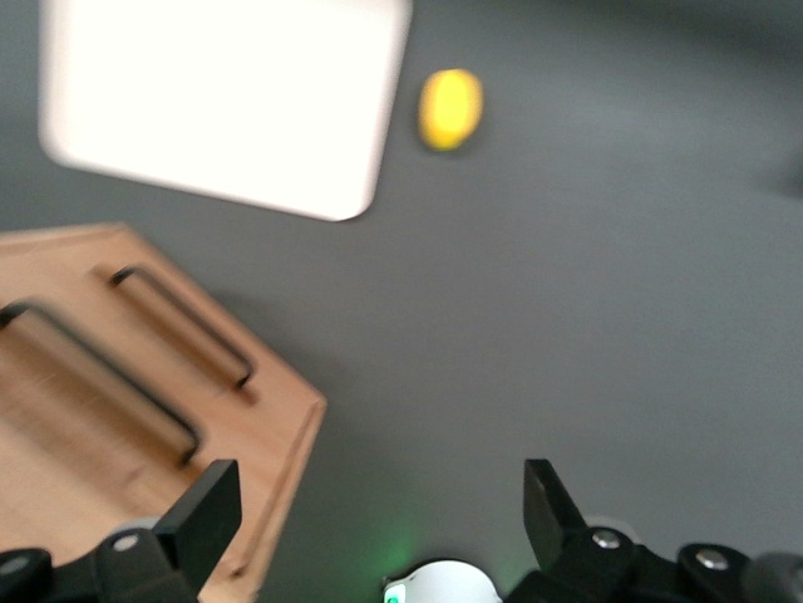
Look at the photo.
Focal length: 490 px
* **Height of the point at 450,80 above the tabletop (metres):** 0.029
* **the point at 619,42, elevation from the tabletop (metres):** 0.000
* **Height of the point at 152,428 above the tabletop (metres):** 0.265
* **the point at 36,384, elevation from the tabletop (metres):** 0.294
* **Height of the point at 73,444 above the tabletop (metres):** 0.315
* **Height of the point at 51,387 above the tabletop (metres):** 0.289
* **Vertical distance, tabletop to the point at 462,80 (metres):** 0.030
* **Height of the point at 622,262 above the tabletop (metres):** 0.000
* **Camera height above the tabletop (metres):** 0.599
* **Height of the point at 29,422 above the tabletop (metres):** 0.321
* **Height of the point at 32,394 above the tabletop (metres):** 0.302
